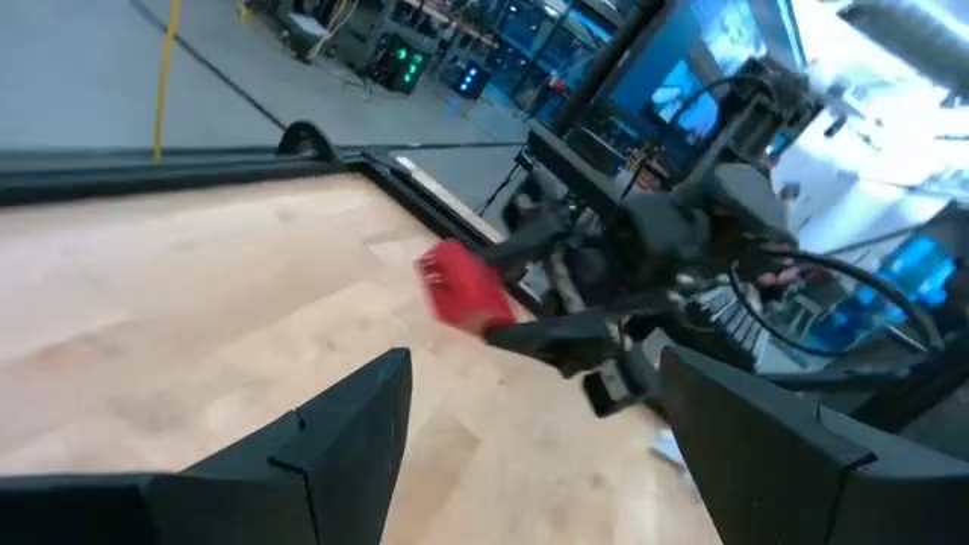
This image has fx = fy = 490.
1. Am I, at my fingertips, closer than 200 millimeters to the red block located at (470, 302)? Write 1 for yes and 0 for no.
1
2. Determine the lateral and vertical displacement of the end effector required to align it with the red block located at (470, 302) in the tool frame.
left: 21 millimeters, then down: 51 millimeters
